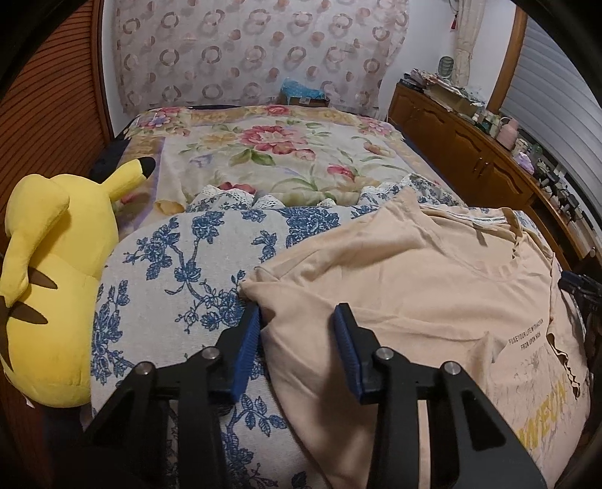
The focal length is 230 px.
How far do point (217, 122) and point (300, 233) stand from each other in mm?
978

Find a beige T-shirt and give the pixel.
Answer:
(414, 293)

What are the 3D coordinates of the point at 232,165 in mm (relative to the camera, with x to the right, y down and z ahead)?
(-208, -265, 671)

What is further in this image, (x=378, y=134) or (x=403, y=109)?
(x=403, y=109)

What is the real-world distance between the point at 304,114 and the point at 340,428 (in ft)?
3.996

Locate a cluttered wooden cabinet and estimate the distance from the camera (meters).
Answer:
(470, 151), 1.096 meters

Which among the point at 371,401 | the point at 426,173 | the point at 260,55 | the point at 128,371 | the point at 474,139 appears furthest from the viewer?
the point at 260,55

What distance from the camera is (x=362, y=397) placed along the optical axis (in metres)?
0.062

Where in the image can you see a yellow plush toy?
(48, 271)

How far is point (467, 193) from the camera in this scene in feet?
3.953

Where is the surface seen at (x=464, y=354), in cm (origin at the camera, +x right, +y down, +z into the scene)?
(11.5, 7.3, 11.8)

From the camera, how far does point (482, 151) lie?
39.58 inches

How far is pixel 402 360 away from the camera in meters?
0.071

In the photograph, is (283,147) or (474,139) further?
(474,139)

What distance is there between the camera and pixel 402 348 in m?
0.119

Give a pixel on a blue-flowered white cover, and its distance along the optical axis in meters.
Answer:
(169, 271), 0.135 meters

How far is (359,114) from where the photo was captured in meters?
1.753

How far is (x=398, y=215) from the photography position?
18.3 centimetres

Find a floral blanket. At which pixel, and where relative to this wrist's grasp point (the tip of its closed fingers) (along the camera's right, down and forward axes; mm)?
[278, 151], offset (-73, -385, 636)

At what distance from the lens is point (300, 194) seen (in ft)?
1.975

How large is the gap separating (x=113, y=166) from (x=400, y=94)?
7.149 ft

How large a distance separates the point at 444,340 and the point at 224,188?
1.916 ft
